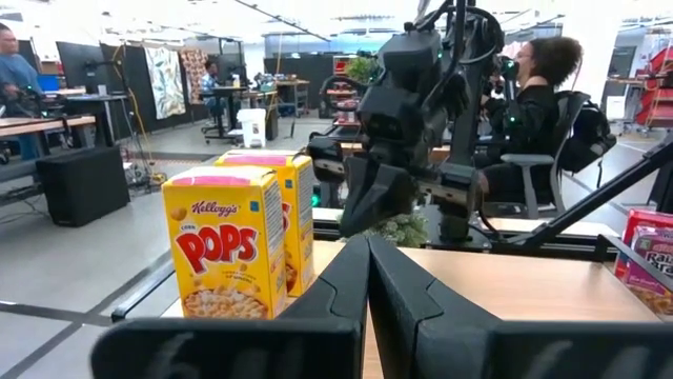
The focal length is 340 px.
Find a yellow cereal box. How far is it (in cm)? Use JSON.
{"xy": [221, 199], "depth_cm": 23.1}
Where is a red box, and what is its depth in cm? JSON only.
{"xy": [644, 217], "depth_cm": 53.1}
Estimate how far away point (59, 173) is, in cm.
272.1
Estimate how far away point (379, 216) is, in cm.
33.7
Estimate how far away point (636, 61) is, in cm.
439.7
